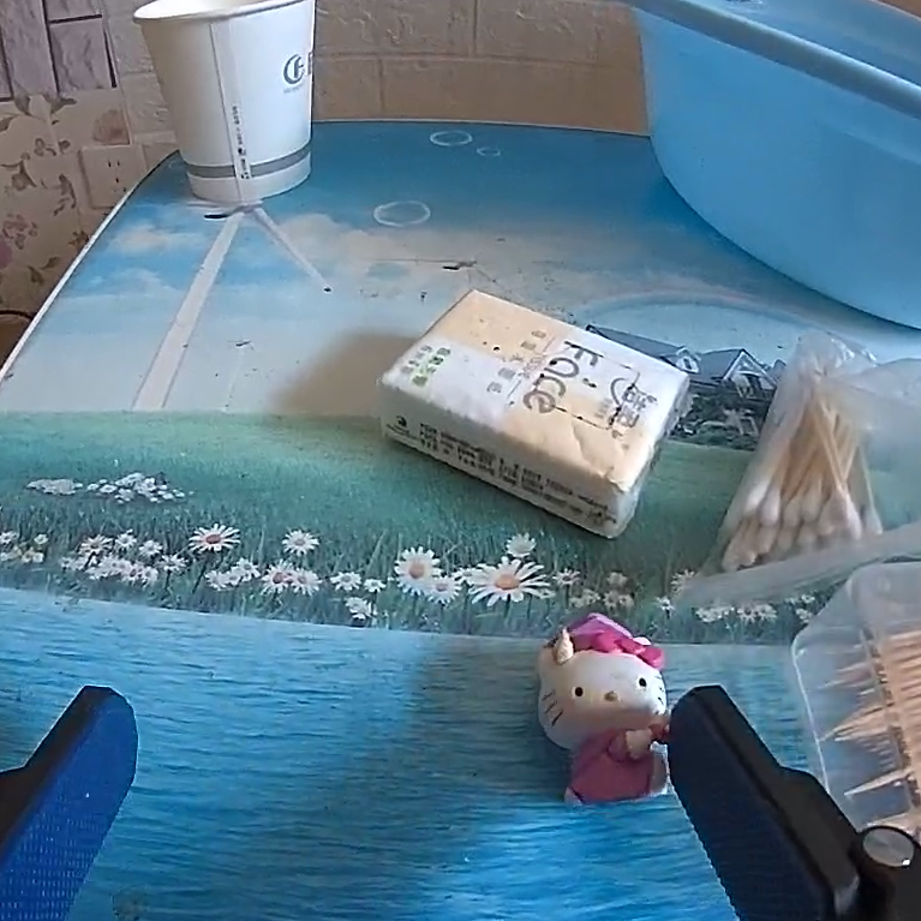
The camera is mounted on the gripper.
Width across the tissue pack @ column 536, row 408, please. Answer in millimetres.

Something like 64 millimetres.

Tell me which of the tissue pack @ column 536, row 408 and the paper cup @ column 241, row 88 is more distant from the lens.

The paper cup, I'd say.

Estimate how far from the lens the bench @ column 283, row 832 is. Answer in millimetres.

It's about 126 millimetres away.

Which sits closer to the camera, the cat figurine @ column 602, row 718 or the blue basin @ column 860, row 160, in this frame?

The cat figurine is closest.

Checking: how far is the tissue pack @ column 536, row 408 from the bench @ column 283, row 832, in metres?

Roughly 0.104 metres in a straight line.

